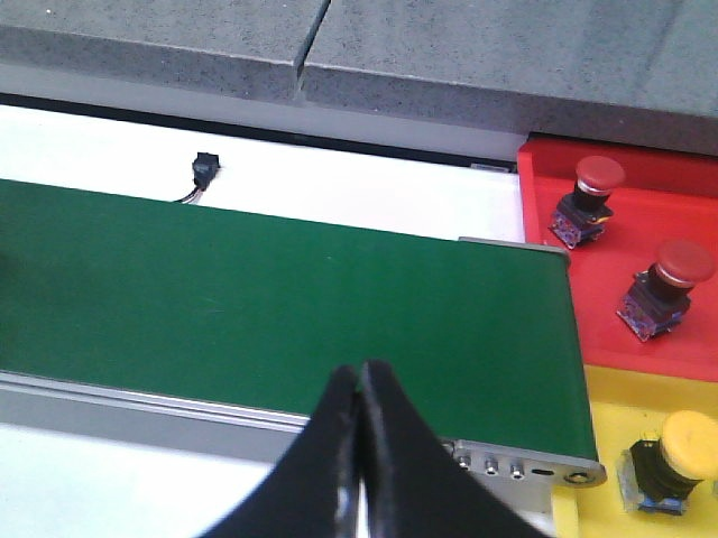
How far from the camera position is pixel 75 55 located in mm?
524

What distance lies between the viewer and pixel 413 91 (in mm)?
498

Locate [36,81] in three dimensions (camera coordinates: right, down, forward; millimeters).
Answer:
(-324, -178, 567)

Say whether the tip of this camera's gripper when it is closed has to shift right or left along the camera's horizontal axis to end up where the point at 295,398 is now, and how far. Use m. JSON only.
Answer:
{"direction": "left", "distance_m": 0.036}

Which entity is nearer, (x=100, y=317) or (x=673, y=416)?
(x=673, y=416)

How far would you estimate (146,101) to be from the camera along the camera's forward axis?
0.567m

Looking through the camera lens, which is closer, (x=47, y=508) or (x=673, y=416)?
(x=673, y=416)

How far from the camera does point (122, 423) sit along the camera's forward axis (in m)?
0.333

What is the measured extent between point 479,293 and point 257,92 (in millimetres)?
296

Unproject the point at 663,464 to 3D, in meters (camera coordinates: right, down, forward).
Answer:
(0.167, 0.113, 0.302)

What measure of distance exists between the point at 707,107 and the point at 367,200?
305 millimetres

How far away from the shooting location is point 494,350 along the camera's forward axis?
33.6 cm

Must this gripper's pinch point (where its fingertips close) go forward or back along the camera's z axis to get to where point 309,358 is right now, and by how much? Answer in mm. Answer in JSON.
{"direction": "forward", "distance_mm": 207}

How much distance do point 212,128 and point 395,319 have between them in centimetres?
34.0

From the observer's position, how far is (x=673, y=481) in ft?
0.993

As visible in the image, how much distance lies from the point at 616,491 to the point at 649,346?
0.121 m

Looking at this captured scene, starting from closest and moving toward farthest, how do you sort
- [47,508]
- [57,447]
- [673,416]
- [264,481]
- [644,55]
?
[264,481] → [673,416] → [47,508] → [57,447] → [644,55]

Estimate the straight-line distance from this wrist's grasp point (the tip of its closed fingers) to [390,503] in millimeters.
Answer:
50

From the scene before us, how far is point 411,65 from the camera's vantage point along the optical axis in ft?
1.654

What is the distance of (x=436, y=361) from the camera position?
0.328 m

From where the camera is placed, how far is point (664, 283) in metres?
0.389

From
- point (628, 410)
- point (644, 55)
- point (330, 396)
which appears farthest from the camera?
point (644, 55)

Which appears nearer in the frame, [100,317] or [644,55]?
[100,317]

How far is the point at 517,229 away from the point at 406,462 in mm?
454

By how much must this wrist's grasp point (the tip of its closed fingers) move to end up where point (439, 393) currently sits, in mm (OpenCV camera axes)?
(44, 46, 198)

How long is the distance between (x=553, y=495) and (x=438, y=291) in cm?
13.6

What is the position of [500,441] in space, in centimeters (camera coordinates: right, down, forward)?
(7.8, 9.9, 29.8)
